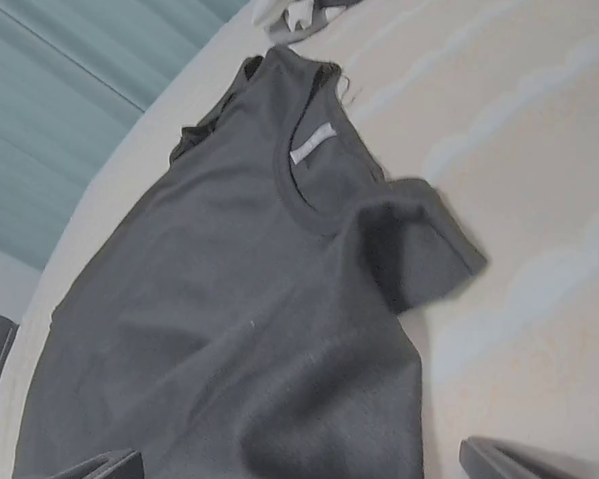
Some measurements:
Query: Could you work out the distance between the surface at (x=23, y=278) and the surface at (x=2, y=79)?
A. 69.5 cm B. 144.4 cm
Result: B
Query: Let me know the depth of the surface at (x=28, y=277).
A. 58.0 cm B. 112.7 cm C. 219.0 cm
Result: C
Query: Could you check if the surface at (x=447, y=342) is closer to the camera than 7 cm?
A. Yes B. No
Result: B
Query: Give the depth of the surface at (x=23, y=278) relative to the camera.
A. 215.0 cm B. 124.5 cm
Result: A
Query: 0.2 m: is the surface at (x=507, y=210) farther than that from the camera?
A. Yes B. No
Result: B
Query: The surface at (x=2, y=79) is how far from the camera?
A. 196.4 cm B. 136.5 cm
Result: B
